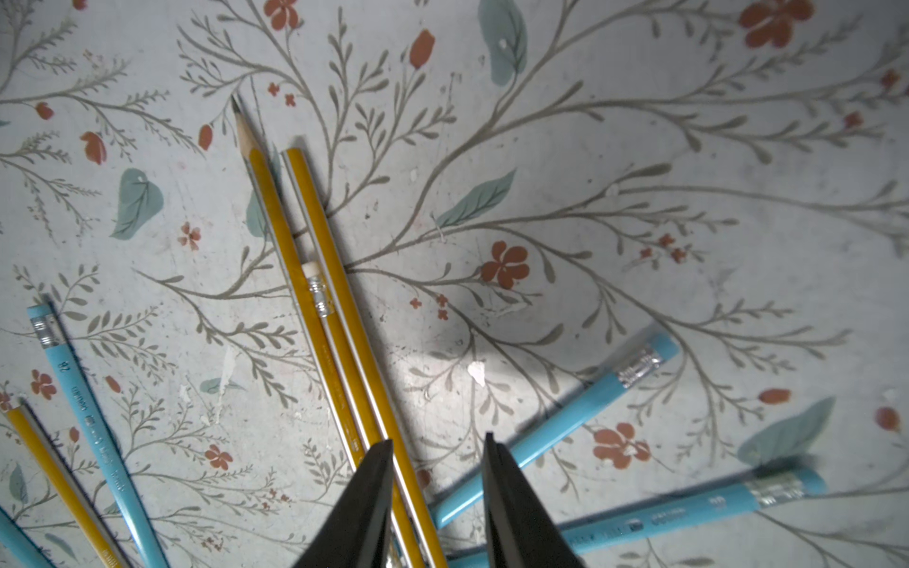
Should the hand be moved left or right to match up with the golden-yellow pencil near (336,279)?
Answer:
left
Based on the hand-eye camera, up or down to aim at the golden-yellow pencil near (336,279)?
Answer:
up
Estimate depth: the golden-yellow pencil near (336,279). Measure in inches. No need to be exact. Digits only.
Answer:
5
